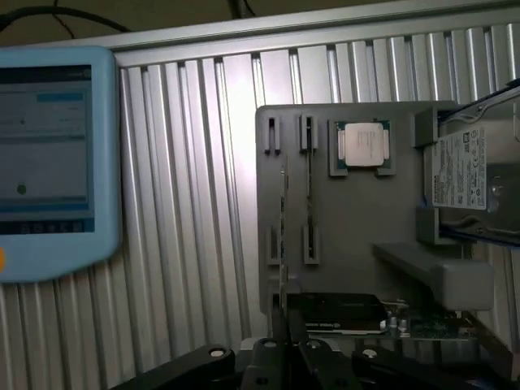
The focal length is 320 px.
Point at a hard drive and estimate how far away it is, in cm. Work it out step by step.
Pixel: (467, 175)
Edge pixels: (472, 103), (472, 237)
Apparent span = 237 − 103 = 134 px
True span ≈ 10.4 cm
Depth = focal length × true span ÷ apparent span = 320 × 10.4 ÷ 134 = 24.8 cm
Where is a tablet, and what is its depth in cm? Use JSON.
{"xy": [49, 154], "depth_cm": 31.1}
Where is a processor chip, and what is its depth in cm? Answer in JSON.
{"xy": [363, 145], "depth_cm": 31.1}
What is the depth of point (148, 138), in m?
0.341
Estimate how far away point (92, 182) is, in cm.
30.7
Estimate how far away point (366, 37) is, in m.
0.331
